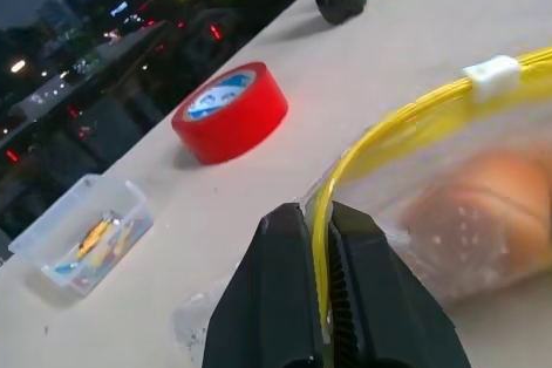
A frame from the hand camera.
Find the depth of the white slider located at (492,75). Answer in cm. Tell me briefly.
Looking through the camera, the white slider located at (492,75) is about 11.8 centimetres away.
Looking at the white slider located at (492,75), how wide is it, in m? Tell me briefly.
The true width of the white slider located at (492,75) is 0.013 metres.
